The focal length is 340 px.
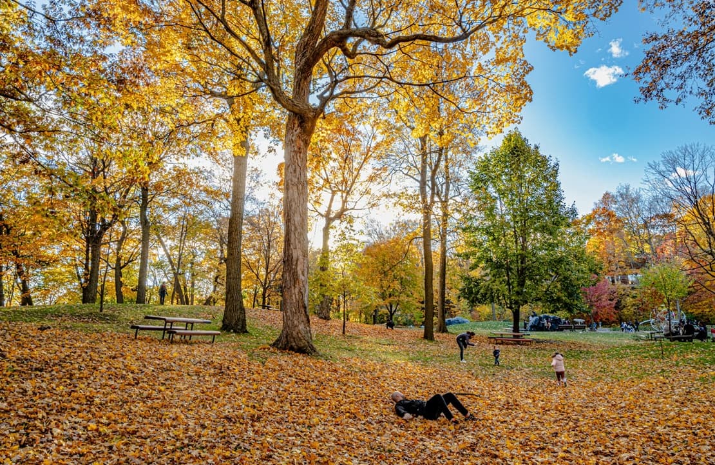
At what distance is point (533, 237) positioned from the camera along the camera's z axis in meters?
20.0

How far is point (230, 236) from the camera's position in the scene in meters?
12.5

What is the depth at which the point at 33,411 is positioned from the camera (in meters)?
4.20

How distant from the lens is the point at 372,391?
785cm

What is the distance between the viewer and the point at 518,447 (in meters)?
5.60

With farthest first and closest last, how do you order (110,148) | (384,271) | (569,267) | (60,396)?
(384,271) > (569,267) > (110,148) > (60,396)

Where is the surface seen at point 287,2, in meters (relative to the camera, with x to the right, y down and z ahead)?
(-2.28, -7.51, 11.12)

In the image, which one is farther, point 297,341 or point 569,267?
point 569,267

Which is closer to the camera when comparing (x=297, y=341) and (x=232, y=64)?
(x=297, y=341)

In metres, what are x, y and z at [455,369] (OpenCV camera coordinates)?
(3.35, 4.66, 11.62)

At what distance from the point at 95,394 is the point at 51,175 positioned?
13.3ft

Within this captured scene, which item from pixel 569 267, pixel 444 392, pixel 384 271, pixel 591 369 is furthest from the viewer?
pixel 384 271

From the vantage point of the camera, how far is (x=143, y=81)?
343 inches

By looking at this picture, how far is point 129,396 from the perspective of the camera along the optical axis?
514 cm

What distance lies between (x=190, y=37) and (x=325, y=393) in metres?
11.0

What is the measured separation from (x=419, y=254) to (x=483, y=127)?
75.8 feet

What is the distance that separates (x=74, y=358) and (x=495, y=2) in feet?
39.8

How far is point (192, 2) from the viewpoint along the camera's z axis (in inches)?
376

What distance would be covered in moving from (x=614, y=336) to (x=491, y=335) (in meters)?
12.1

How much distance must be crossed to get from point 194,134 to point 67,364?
8.73 meters

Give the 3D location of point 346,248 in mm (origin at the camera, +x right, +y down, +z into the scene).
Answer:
(-604, 863, 18250)

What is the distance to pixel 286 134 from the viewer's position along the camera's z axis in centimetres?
1008

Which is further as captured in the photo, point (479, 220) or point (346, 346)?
point (479, 220)
